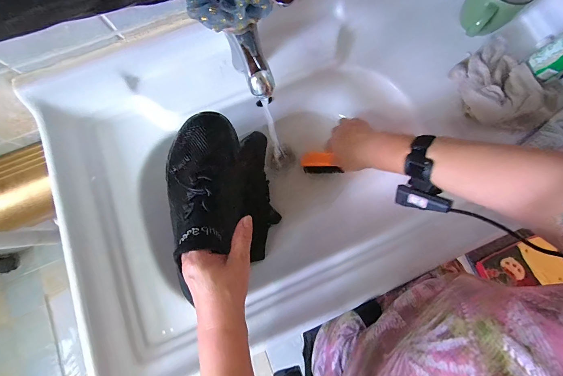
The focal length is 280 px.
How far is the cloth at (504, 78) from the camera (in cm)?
46.9
